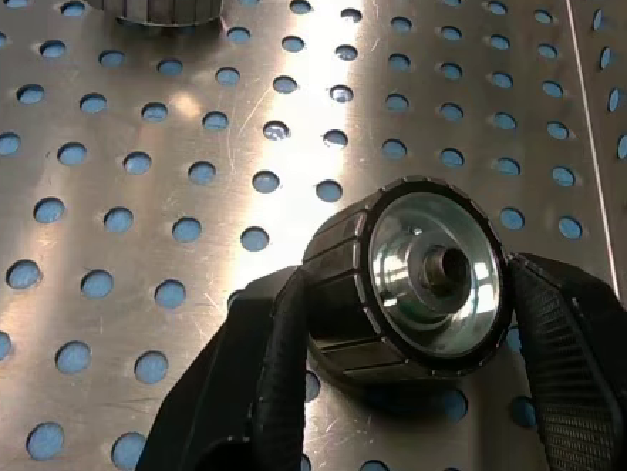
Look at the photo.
Q1. Which is nearer to us in this shot, pixel (565, 60) or the metal roller seen at (425, 269)?
A1. the metal roller seen at (425, 269)

Q2. Pixel (619, 403) and pixel (71, 118): which of them is farther from the lens?
A2. pixel (71, 118)

Q3. pixel (624, 421) vs pixel (616, 167), which is further away
A3. pixel (616, 167)

Q4. Depth estimate for pixel (125, 157), please. Answer in centimetres. Round it.
A4. 13 centimetres

Q5. how far is pixel (125, 157) from pixel (616, 167) in real life
Answer in centimetres. Round it.
A5. 12 centimetres

Q6. What distance is there between pixel (71, 118) and the metal roller seen at (425, 269)? Answer in centimetres. Round it.
A6. 9 centimetres

Q7. Estimate the real-world distance between pixel (565, 60) and pixel (624, 421). Answer in centimetres. Round it.
A7. 13 centimetres

